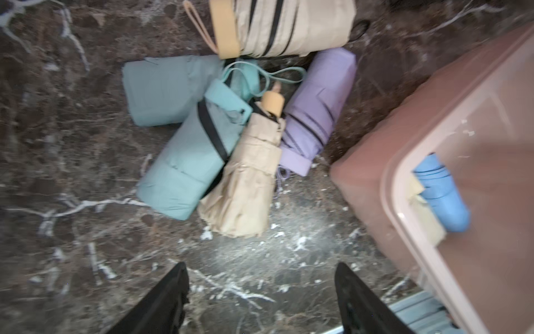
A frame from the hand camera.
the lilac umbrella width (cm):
7
